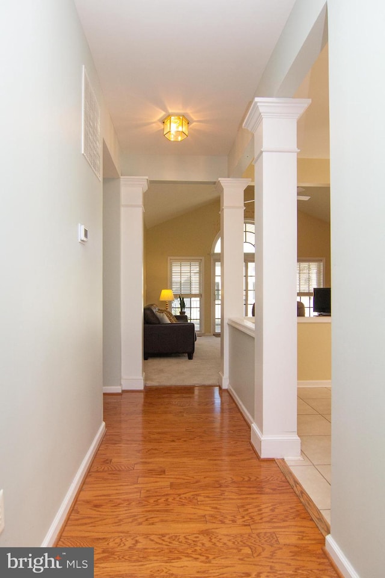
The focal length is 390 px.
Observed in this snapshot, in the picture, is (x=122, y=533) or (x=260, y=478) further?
(x=260, y=478)

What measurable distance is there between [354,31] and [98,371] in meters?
2.47

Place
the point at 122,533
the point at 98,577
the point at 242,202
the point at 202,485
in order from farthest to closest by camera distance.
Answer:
the point at 242,202 → the point at 202,485 → the point at 122,533 → the point at 98,577

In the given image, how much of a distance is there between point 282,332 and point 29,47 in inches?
81.3

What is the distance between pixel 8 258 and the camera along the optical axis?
123cm

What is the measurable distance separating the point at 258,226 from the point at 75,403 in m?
1.68

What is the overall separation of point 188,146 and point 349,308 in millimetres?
3272

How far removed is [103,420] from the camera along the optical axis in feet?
11.0

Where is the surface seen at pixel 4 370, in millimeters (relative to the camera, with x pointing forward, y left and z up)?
(1195, 584, -253)

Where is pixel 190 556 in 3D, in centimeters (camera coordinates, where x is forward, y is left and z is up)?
(165, 1, -114)

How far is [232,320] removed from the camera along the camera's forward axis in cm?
412

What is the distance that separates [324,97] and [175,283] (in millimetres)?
7000

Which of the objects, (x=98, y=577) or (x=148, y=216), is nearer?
(x=98, y=577)

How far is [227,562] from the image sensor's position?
1.61m

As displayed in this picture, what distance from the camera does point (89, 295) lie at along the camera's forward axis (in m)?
2.51

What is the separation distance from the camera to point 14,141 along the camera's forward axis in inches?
49.9

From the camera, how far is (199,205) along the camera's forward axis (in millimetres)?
9609

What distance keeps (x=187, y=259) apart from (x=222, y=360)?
18.7ft

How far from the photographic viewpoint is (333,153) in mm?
1605

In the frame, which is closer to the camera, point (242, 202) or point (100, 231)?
point (100, 231)

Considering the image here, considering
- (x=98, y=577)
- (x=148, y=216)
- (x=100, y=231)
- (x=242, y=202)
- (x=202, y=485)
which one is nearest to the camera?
(x=98, y=577)

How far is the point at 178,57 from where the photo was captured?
2.63 meters

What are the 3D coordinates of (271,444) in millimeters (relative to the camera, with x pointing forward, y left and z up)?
(2609, -532, -1050)
